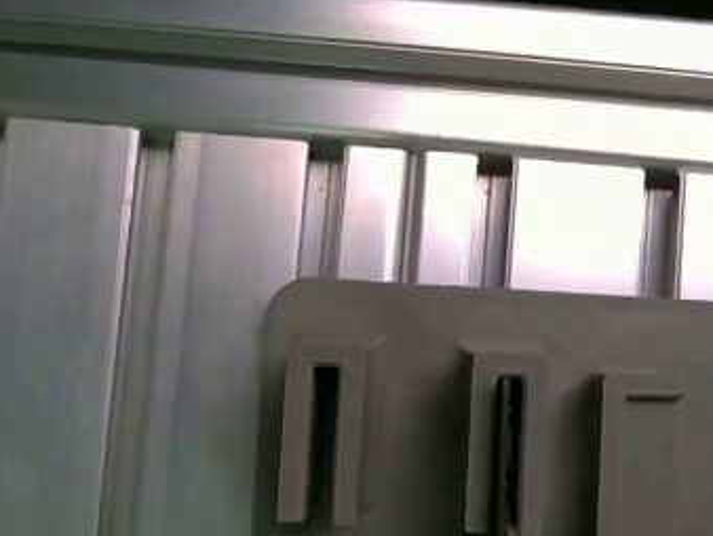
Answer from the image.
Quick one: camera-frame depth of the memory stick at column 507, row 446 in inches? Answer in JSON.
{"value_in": 6.4}
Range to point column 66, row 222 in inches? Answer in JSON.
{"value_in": 7.8}
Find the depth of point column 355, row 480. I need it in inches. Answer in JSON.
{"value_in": 6.4}
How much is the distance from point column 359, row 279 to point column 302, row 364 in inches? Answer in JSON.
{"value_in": 1.2}
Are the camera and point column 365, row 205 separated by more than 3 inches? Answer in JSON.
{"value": true}
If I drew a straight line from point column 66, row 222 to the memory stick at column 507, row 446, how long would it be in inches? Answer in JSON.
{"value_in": 4.4}
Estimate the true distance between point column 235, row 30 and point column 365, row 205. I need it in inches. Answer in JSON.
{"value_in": 2.0}
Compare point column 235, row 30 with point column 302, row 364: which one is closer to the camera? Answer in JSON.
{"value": "point column 302, row 364"}
